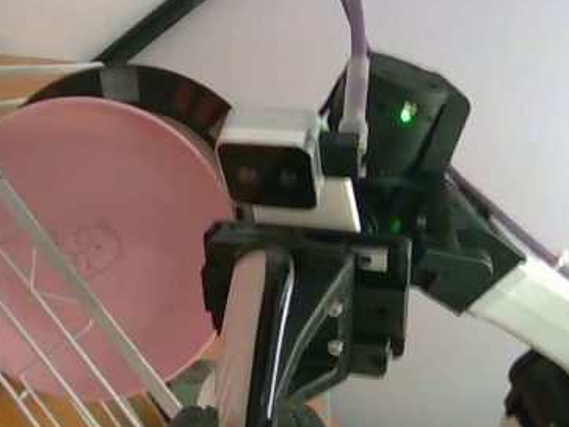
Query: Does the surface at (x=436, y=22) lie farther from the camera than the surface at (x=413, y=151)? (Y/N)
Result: Y
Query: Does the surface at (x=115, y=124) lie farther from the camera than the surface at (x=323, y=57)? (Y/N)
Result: N
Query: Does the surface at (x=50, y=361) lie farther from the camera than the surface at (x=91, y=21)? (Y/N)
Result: N
